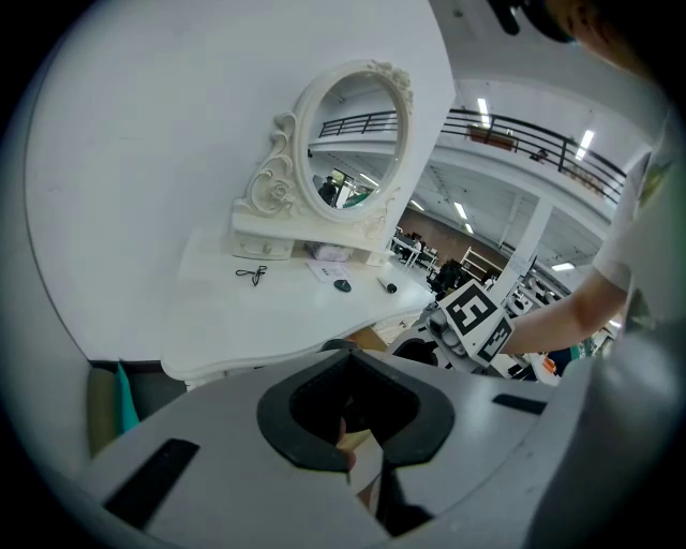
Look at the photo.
- Report the depth value at point (321, 223). Use cm. Roughly is fine.
- 61 cm
- How far does the camera sit from point (422, 216), in cm? Roughly is fine.
- 449 cm
- How far apart are point (465, 245) and point (418, 210) in real space, point to point, in cm? Roughly is fine.
- 172 cm
- How far do you reckon point (382, 263) is from point (233, 190), in cm? Roughly is fine.
- 70 cm
- For point (418, 210) and point (233, 190), whose distance to the camera is larger?
- Point (418, 210)
